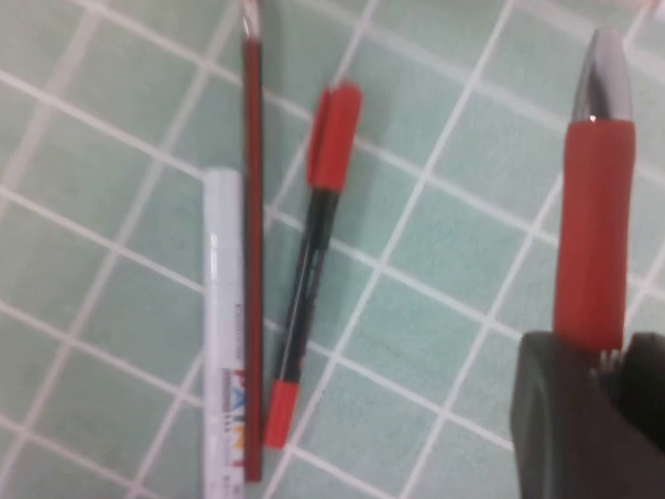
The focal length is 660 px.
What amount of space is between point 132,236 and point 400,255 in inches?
4.22

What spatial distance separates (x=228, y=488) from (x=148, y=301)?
7.9cm

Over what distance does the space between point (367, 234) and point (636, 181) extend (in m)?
0.110

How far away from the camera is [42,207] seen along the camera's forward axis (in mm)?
265

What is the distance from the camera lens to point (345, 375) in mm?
267

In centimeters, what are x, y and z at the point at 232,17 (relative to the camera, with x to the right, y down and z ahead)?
(-3.9, -9.2, 26.6)

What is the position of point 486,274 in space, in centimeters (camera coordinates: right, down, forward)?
(6.2, 1.0, 26.9)

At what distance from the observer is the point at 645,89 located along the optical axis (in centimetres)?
26.9

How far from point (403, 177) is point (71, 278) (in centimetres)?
13.8

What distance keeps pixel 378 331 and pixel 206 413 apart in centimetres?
7.4

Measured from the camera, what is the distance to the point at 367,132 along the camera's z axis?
10.57 inches

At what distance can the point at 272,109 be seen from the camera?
0.267 metres

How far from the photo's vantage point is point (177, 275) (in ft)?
0.870

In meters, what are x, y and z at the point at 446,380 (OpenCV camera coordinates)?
(0.046, 0.053, 0.268)

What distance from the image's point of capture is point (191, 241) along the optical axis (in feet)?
0.871

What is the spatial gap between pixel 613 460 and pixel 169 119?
22.8 cm

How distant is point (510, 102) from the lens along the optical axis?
0.882ft

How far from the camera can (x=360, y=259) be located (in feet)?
0.879
